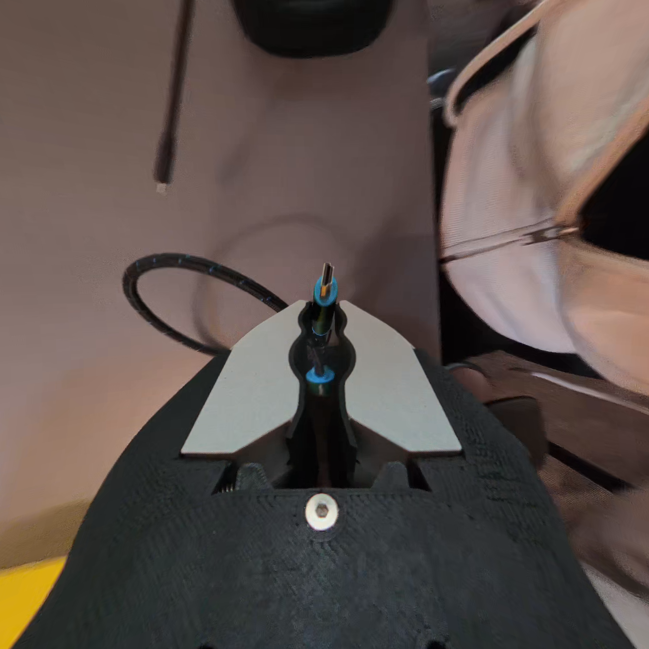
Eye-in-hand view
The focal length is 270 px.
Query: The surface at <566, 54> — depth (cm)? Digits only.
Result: 13.9
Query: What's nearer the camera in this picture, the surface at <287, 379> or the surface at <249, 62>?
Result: surface at <287, 379>
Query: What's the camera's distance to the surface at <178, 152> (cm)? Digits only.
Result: 22.0
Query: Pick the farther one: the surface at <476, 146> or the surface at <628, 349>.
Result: surface at <476, 146>
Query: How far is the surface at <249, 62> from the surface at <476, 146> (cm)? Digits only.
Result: 19.5
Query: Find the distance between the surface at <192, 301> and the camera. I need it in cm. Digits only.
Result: 22.8
